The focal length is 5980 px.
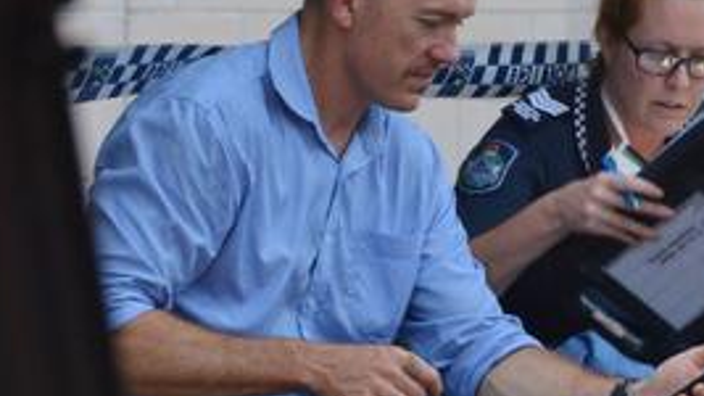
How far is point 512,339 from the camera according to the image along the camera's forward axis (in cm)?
989

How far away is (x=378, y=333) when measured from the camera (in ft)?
32.1

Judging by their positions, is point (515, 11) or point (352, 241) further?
point (515, 11)

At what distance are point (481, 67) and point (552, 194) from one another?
17.6 ft

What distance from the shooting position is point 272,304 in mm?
9496

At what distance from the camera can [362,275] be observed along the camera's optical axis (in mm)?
9775

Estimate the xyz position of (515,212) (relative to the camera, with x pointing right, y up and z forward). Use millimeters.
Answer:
(289, -26, 10555)

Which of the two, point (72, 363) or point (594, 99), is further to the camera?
point (594, 99)

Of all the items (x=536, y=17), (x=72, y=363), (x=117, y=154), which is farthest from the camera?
(x=536, y=17)

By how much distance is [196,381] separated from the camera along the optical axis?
9.07 metres

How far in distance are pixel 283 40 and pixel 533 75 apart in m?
5.59

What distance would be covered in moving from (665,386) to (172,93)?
0.91 m

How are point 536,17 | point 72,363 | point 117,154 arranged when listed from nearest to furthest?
1. point 72,363
2. point 117,154
3. point 536,17

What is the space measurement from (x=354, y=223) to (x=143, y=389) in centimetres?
84

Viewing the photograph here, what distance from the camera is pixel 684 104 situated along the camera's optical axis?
10.8 m

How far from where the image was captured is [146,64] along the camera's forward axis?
1474 centimetres

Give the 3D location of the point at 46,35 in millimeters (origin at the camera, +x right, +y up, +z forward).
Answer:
(-153, 81, 2987)

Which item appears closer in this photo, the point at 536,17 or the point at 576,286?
the point at 576,286

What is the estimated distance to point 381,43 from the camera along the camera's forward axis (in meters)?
9.72

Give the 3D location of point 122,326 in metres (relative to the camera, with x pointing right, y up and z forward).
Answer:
(-0.35, -0.19, 9.12)

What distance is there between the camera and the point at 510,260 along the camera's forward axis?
408 inches

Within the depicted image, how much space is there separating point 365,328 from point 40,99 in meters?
6.75

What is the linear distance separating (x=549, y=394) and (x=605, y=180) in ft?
1.19
